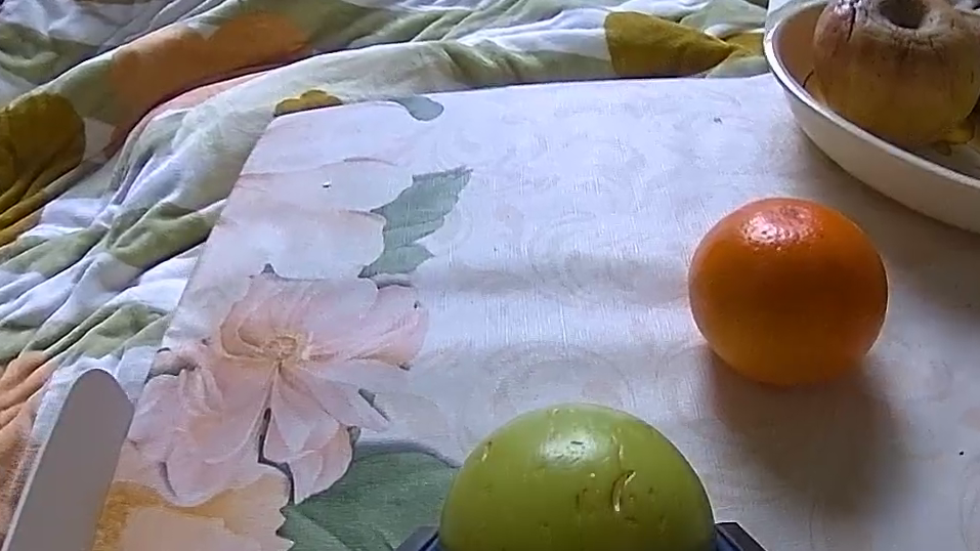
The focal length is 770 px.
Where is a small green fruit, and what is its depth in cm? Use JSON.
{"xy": [576, 520], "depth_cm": 11.9}
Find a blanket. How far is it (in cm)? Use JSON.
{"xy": [12, 243], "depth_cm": 61.0}
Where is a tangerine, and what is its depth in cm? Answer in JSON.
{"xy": [785, 280], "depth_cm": 18.8}
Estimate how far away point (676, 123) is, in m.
0.315
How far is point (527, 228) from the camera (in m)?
0.267
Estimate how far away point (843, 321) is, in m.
0.191
